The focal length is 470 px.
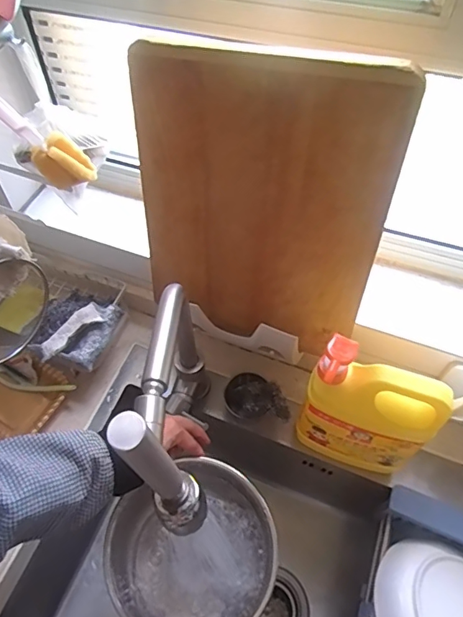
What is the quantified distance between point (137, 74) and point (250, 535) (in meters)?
0.55

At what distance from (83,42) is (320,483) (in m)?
0.98

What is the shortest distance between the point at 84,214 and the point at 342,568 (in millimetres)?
775

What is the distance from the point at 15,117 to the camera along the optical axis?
454mm

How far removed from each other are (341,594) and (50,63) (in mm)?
978

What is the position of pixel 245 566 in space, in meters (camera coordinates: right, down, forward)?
(0.014, 0.301, 0.584)

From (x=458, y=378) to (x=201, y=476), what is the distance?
0.36 m

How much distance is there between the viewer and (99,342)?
2.322ft

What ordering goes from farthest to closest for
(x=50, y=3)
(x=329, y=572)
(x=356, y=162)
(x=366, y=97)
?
1. (x=329, y=572)
2. (x=50, y=3)
3. (x=356, y=162)
4. (x=366, y=97)

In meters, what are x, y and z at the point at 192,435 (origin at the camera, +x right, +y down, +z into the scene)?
(-0.050, 0.159, 0.611)

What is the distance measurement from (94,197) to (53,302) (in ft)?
0.67

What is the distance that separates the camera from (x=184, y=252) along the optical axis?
633 mm

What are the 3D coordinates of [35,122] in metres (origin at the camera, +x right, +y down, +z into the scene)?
(-0.235, -0.225, 0.533)

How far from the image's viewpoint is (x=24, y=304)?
752 mm

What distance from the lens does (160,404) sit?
389 mm

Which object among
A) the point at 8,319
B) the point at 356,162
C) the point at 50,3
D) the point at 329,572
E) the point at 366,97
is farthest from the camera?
the point at 329,572

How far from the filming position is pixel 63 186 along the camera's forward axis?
0.58m

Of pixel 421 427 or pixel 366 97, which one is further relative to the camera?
pixel 421 427

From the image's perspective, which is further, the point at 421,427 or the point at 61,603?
the point at 61,603

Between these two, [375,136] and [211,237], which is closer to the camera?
[375,136]

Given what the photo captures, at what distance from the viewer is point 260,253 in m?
0.59

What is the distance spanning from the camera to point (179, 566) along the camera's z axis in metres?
0.59

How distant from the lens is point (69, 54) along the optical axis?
67.4 cm
